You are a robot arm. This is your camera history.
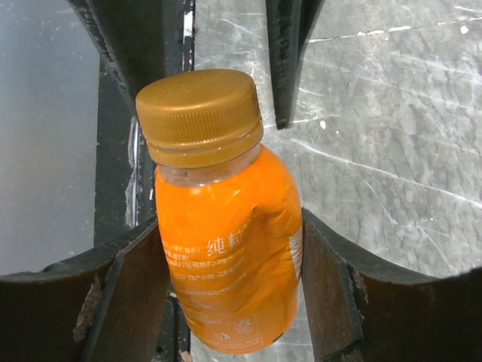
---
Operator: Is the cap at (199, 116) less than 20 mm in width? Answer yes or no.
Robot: No.
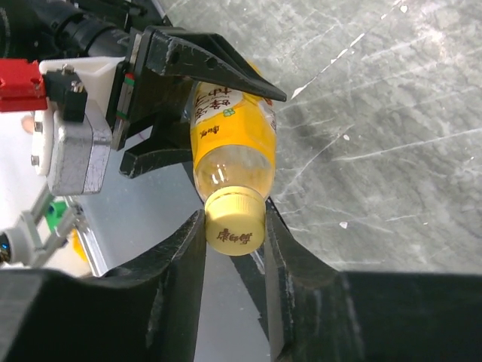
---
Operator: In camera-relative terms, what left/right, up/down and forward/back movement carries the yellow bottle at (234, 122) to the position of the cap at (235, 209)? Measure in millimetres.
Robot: Right by 3 mm, then down by 49 mm, then back by 56 mm.
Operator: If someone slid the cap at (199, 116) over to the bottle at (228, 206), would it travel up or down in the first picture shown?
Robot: Down.
